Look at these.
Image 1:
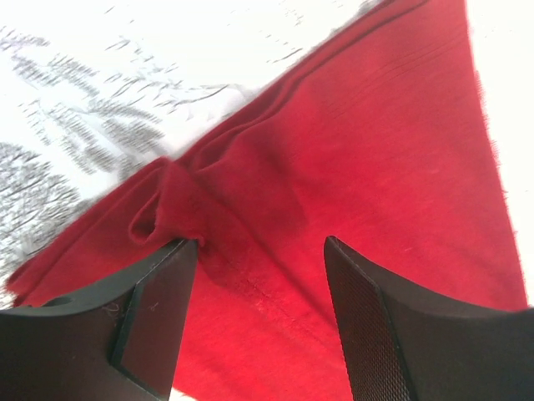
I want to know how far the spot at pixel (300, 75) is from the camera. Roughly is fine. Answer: 0.14 m.
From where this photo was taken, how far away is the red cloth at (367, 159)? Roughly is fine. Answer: 0.16 m.
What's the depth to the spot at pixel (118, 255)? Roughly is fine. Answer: 0.15 m.
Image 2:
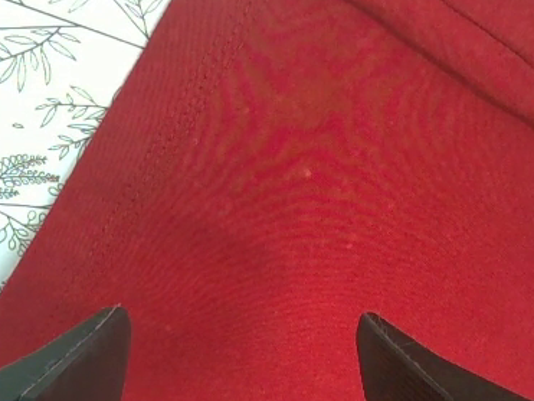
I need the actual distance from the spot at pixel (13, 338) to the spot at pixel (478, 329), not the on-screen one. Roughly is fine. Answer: 0.17 m.
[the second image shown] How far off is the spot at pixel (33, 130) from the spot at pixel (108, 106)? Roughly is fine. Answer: 0.02 m.
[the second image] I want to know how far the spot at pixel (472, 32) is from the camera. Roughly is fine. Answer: 0.19 m.
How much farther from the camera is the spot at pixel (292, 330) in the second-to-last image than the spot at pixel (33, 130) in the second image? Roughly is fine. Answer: 0.04 m.
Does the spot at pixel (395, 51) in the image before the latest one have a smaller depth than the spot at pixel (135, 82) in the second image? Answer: Yes.
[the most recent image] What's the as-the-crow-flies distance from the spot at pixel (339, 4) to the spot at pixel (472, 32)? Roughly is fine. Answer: 0.05 m.
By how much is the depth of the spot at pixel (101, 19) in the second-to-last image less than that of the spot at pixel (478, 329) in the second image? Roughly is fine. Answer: 0.11 m.
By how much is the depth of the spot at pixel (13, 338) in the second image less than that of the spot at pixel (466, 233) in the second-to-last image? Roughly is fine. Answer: 0.03 m.
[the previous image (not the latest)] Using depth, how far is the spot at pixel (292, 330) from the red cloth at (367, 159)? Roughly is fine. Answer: 0.11 m.
